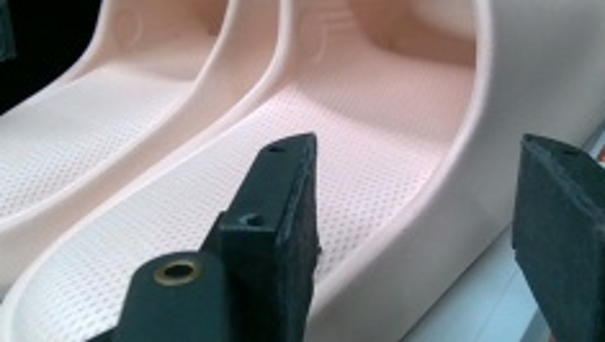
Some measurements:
### I want to know how far the surface at (377,91) is from the camera.
A) 0.190 metres B) 0.088 metres
A

### How far does the camera sit from the surface at (364,263)?
A) 0.122 metres B) 0.507 metres C) 0.060 metres D) 0.249 metres
A

### Camera distance of the surface at (485,160)?
A) 0.136 metres B) 0.193 metres
A

### Give me the range from the camera to the surface at (1,186).
A) 0.382 metres B) 0.178 metres
B

### Judge whether the surface at (19,163) lies more than 0.3 metres away from the camera.
A) Yes B) No
B

### What's the spatial distance between the surface at (364,263) and the surface at (544,191)?
A) 0.049 metres B) 0.033 metres C) 0.022 metres D) 0.072 metres
A

### Report the depth value at the surface at (544,191).
A) 0.083 metres B) 0.146 metres
A

